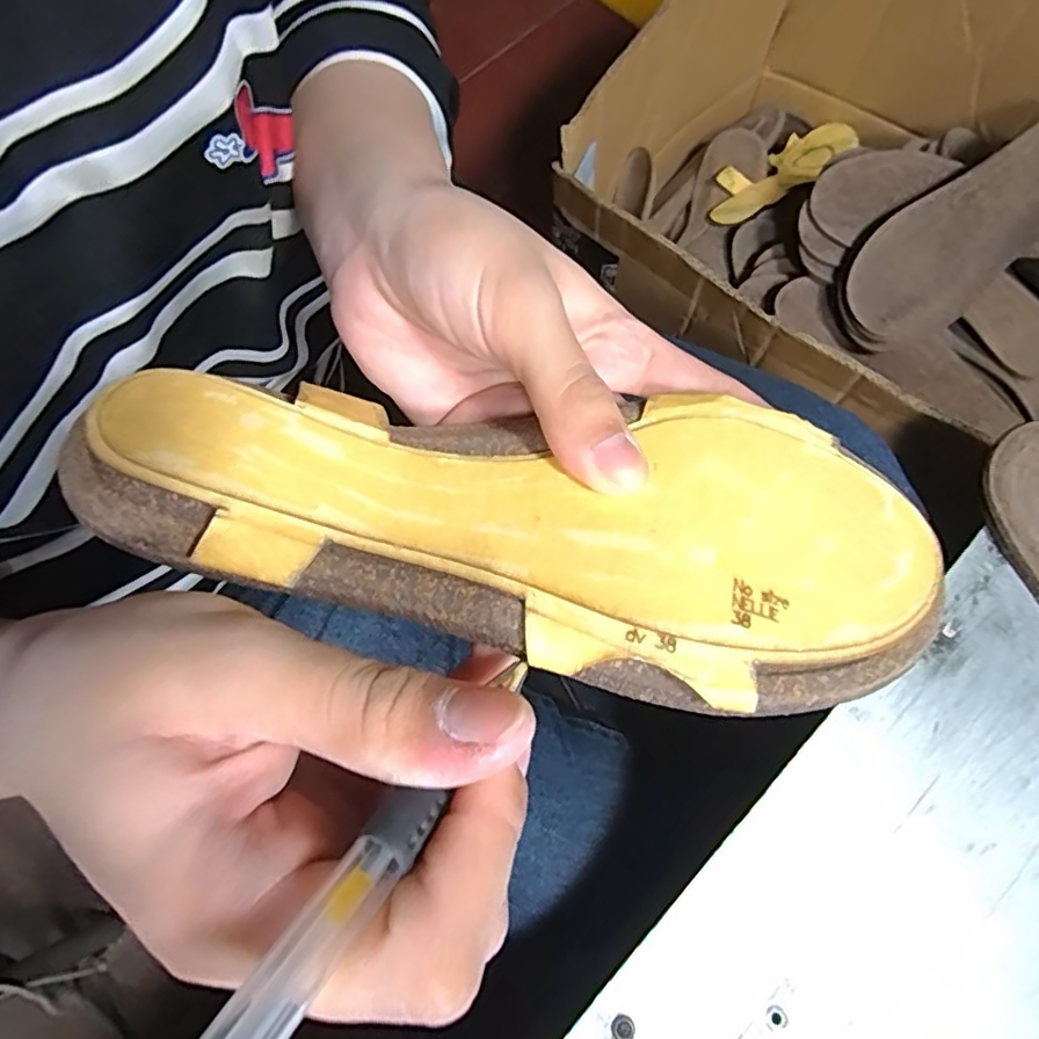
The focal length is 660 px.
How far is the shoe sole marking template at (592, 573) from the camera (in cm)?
17.0
